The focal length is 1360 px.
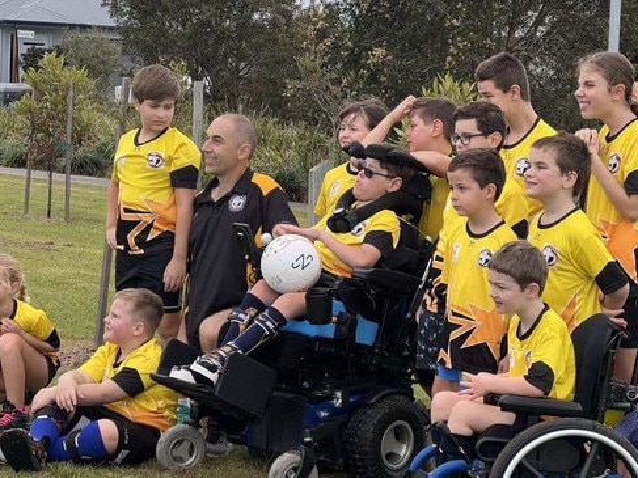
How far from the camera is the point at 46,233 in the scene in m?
16.4

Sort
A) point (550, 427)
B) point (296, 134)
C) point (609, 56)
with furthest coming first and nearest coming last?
1. point (296, 134)
2. point (609, 56)
3. point (550, 427)

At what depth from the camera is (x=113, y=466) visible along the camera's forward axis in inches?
258

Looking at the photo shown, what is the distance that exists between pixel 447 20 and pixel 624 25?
12.2ft

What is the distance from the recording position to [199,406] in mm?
6578

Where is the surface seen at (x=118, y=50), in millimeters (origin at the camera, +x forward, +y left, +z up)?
(41613, 6148, 5787)

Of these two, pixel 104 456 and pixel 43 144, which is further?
pixel 43 144

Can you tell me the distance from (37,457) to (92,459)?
30cm

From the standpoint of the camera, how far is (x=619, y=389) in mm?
5540

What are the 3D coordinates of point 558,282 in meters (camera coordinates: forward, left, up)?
(5.73, -1.01, -0.18)

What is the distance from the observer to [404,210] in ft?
21.7

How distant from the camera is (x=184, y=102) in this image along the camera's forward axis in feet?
52.2

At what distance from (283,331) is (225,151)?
4.06 feet

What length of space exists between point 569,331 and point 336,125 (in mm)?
16216

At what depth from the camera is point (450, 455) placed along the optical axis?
5.59 meters

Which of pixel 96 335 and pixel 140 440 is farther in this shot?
pixel 96 335

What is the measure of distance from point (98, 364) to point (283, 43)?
2428 centimetres

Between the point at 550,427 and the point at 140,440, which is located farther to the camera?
the point at 140,440

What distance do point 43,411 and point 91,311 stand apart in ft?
15.0

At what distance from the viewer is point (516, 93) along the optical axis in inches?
255

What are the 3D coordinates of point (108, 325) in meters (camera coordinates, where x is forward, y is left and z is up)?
(6.85, 1.07, -0.44)

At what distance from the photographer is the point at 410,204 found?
664 cm

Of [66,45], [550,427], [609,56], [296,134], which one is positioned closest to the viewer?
[550,427]
